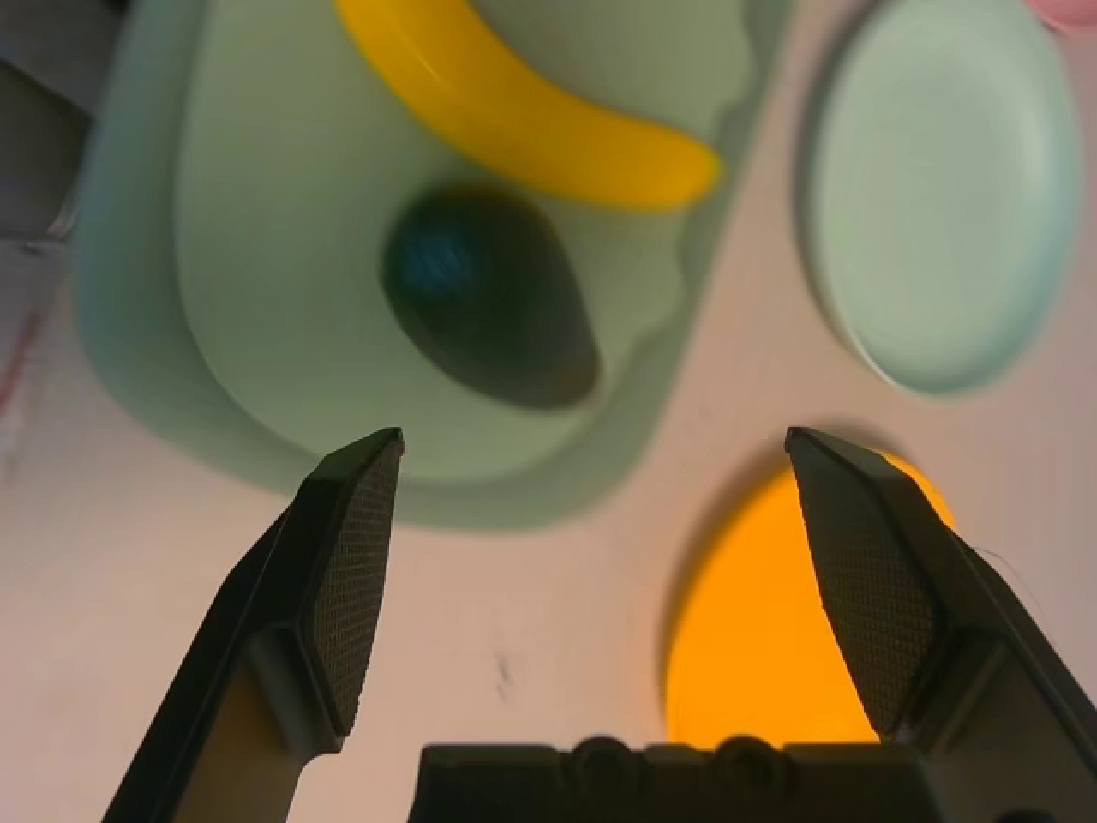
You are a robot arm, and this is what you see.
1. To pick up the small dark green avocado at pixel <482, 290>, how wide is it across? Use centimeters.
6.7cm
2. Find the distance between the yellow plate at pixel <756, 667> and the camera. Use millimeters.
318mm
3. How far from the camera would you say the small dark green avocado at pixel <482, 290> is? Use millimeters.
248mm
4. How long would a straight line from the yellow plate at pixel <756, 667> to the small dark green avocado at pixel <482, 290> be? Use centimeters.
21.8cm
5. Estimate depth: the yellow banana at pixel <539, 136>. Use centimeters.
22.9cm
